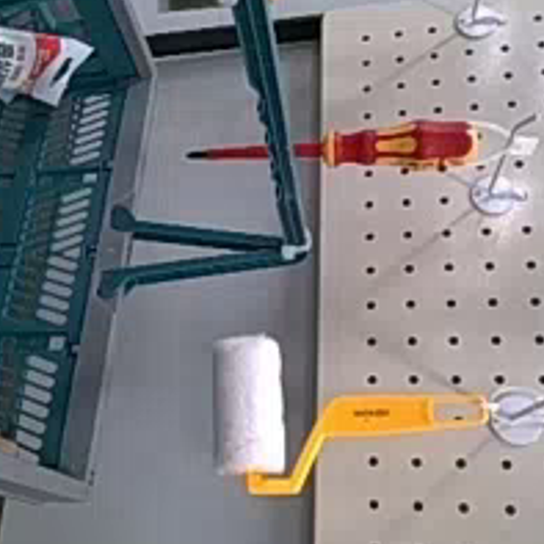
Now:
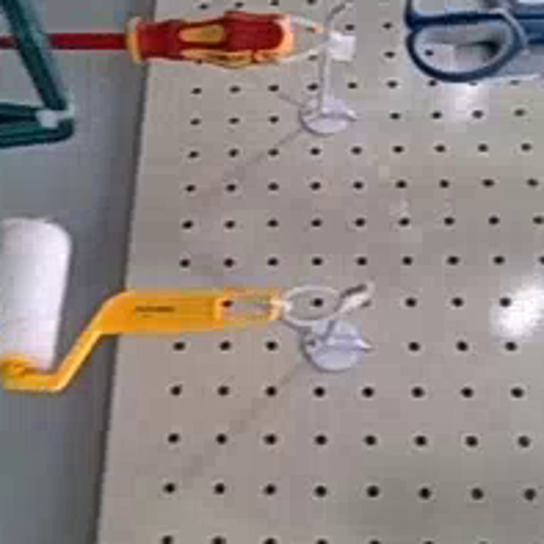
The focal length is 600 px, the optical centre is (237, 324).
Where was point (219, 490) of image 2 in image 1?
out of view
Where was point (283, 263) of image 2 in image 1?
[463, 342]
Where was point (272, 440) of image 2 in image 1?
[465, 509]
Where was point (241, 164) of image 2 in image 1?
[417, 245]
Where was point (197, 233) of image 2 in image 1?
[380, 313]
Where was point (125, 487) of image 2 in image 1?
out of view
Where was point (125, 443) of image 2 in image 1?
[331, 508]
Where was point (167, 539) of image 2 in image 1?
out of view
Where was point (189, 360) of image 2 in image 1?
hidden
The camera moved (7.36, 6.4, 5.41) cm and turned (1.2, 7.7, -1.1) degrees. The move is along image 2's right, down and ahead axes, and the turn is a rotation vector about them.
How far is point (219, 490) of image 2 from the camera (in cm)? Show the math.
Same point in image 1: out of view, so can't triangulate
Depth by eye ≈ 34.5 cm
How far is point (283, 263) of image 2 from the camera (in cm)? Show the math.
Same point in image 1: (463, 342)
Lens distortion: small
Without the rotation = (463, 342) rotated by (-1.2, -7.7, 1.1) degrees = (375, 357)
Parallax in y = 357 - 263 = 94 px
Pixels from centre = 357 - 324 = 33 px
Depth = (focal length · move down - pixels from centre · move ahead) / parallax = (600 · 6.4 - 33 · 5.41) / 94 = (3840 - 178.53) / 94 = 3661.47 / 94 = 39.0 cm
